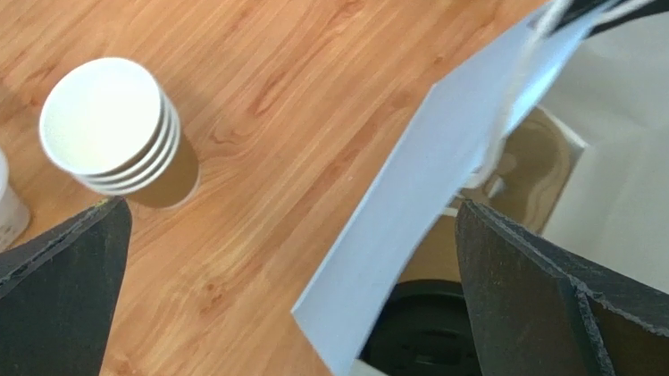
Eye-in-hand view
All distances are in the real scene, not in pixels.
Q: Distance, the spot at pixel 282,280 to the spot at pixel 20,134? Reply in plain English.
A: It comes to 11.9 inches.
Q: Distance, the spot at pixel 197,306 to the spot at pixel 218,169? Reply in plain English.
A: It comes to 4.7 inches.
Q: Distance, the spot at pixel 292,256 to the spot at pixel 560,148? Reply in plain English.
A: It comes to 8.6 inches.
